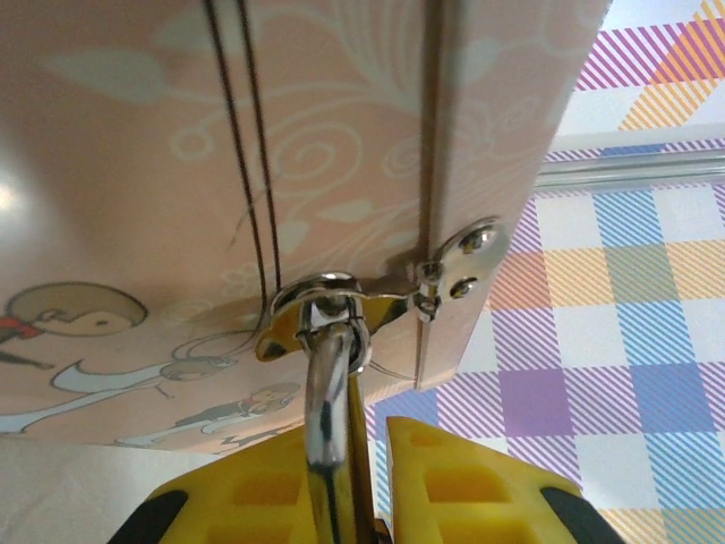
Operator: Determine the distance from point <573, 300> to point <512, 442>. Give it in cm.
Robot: 22.1 cm
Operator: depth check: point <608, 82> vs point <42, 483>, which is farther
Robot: point <608, 82>
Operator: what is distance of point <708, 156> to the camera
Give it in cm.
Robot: 66.3 cm
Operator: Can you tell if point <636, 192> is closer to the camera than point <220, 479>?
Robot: no
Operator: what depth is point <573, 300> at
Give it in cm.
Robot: 64.4 cm
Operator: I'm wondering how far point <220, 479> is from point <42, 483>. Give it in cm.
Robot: 12.2 cm
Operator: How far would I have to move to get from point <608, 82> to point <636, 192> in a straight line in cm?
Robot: 23.4 cm
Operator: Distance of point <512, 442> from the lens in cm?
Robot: 59.1 cm
